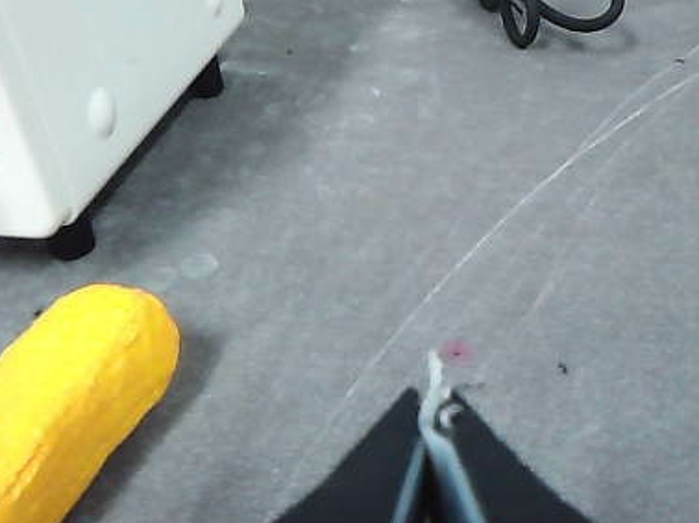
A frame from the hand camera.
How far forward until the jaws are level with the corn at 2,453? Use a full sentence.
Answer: In the pointing direction, the distance still to close between the jaws and the corn at 2,453 is 6.9 cm.
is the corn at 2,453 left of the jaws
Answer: Yes
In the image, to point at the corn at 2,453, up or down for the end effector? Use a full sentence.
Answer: In this camera frame, the fingers aim at the corn at 2,453 once they move down.
